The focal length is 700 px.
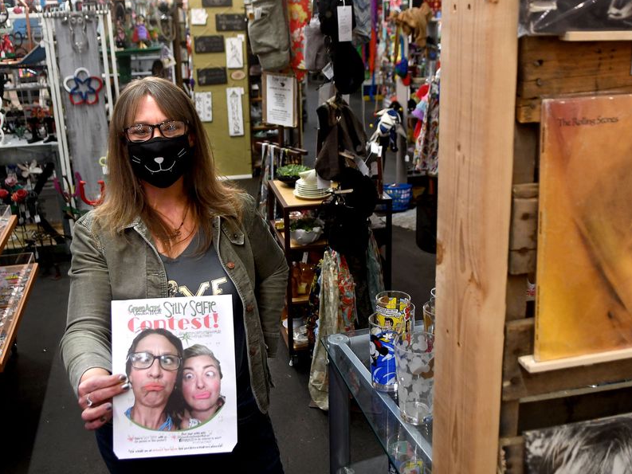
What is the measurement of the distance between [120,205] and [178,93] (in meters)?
0.35

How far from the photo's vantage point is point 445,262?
43.7 inches

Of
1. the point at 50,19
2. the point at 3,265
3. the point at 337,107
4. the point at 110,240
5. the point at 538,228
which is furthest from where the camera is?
the point at 50,19

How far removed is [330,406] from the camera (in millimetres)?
2101

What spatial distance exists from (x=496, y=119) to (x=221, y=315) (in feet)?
3.13

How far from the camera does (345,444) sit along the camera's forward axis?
2.08m

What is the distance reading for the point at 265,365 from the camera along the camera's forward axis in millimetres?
1999

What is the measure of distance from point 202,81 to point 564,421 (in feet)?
25.1

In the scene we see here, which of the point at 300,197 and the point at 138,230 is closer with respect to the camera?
the point at 138,230

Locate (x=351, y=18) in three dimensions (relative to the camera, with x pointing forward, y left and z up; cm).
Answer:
(333, -17, 104)

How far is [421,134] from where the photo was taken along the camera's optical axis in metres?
5.23

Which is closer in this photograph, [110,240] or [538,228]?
[538,228]

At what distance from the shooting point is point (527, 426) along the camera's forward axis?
3.69 feet

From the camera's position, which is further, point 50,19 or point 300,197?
point 50,19

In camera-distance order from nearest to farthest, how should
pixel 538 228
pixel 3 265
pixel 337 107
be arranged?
pixel 538 228 → pixel 337 107 → pixel 3 265

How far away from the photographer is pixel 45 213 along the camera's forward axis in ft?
21.7

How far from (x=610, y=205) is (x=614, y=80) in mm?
176

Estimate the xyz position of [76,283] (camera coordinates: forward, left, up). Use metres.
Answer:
(1.80, 0.62, -0.12)

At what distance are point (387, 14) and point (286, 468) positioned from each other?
705 cm

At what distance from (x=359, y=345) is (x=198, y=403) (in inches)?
20.5

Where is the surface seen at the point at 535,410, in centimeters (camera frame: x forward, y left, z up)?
(112, -36, -28)

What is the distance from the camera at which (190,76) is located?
886 centimetres

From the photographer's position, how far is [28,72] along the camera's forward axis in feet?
21.9
